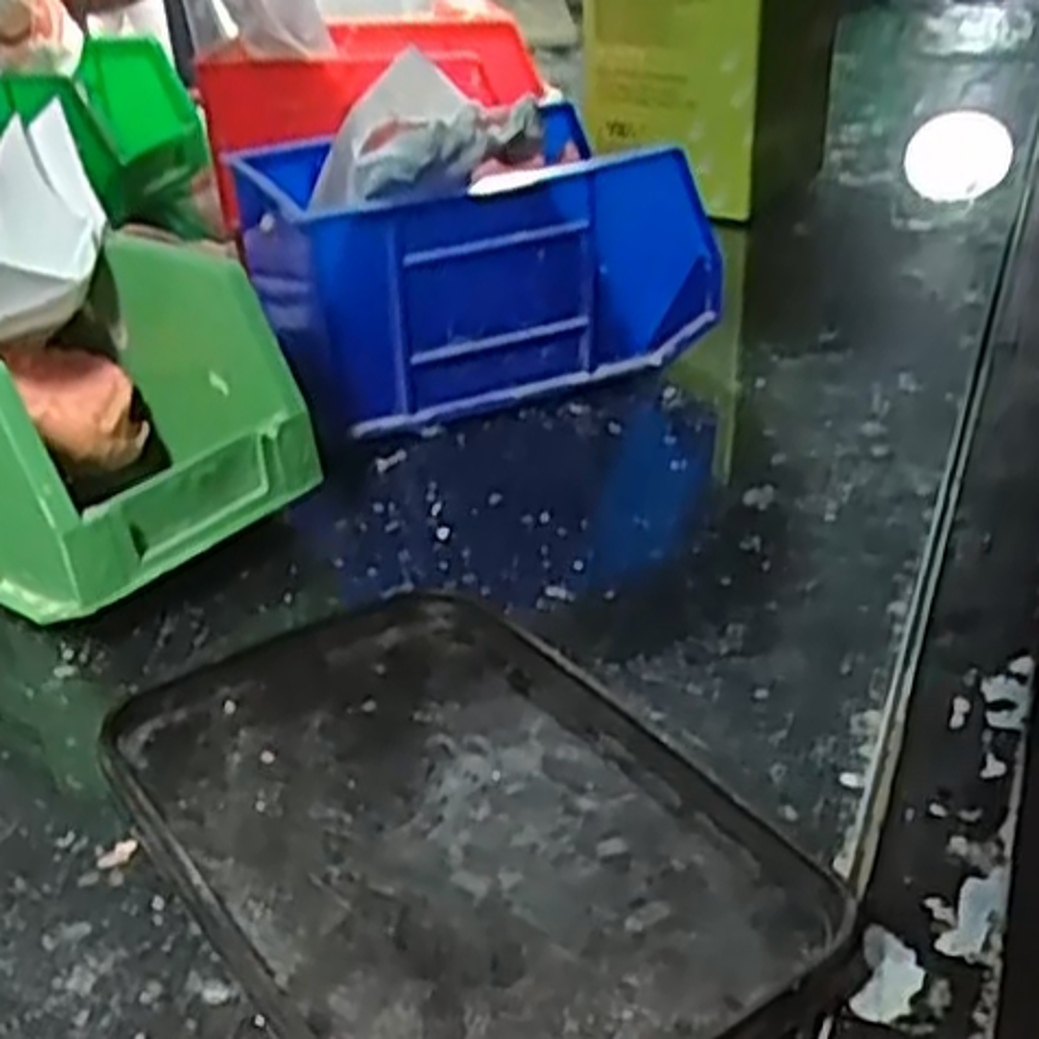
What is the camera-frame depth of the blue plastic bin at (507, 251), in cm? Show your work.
Opposite edges: (258, 301), (711, 225)
Actual size parallel to the image plane ≈ 18.4 cm
Size in the image = sqrt((711 - 258)^2 + (301 - 225)^2) = 459 px
Focal length ≈ 1360 px
Depth = focal length * actual size / size in the image = 1360 * 18.4 / 459 = 54.5 cm
